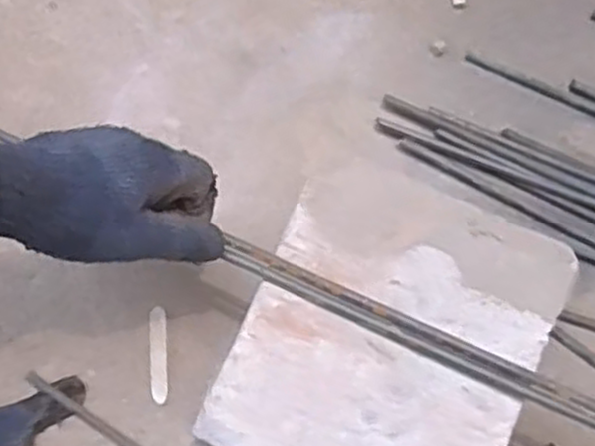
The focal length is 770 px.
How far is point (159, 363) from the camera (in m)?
0.53
